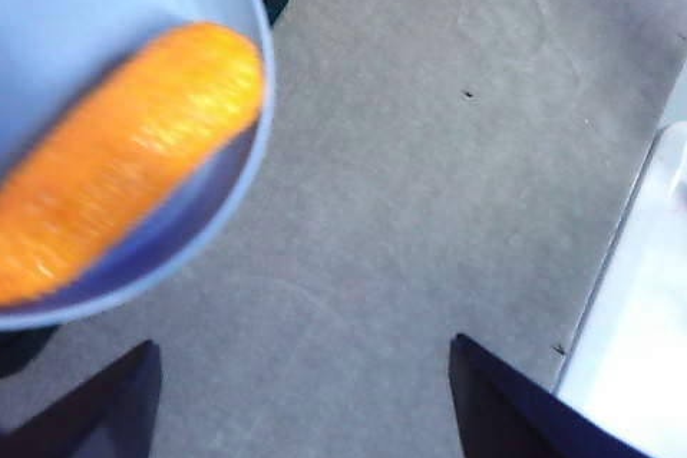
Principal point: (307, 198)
Q1. Suppose the camera sits at the origin with axes x right, y down, z forward. Where, in centimetres, is the corn?
A1. (-7.1, -1.4, 23.7)

